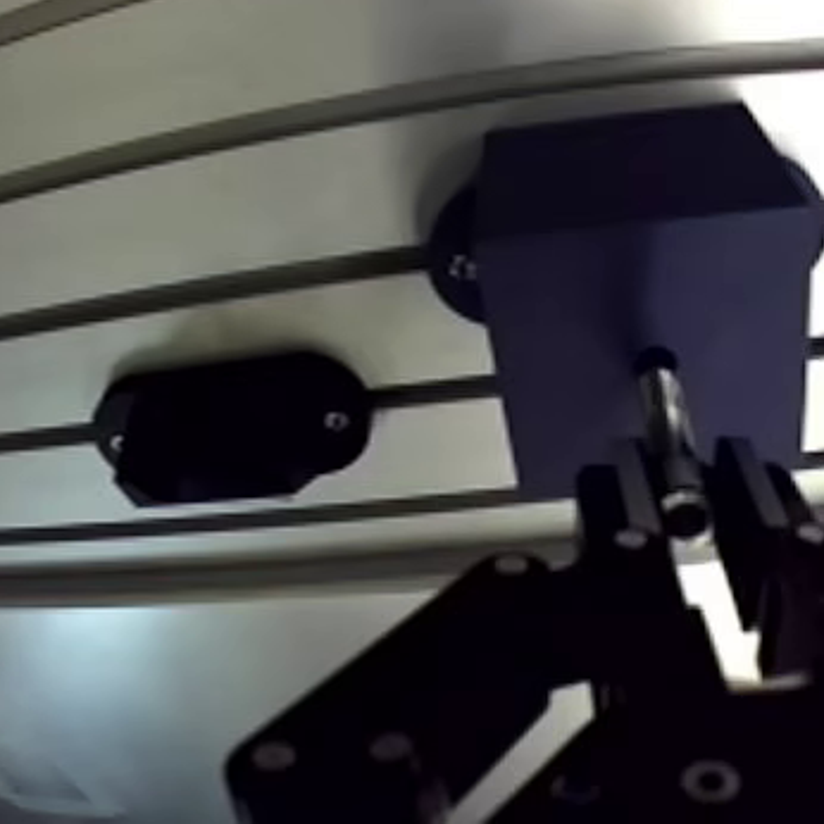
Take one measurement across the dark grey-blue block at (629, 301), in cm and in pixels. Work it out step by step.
True size: about 7.6 cm
Endpoints: (475, 319), (811, 280)
Apparent size = sqrt((811 - 475)^2 + (319 - 280)^2) = 338 px
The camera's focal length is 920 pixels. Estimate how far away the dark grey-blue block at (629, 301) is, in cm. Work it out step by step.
Depth = focal length * true size / apparent size = 920 * 7.6 / 338 = 20.7 cm
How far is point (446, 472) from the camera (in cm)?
32.4
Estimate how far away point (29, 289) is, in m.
0.277
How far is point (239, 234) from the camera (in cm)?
26.8
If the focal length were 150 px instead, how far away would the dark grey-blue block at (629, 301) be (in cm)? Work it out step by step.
Depth = focal length * true size / apparent size = 150 * 7.6 / 338 = 3.4 cm
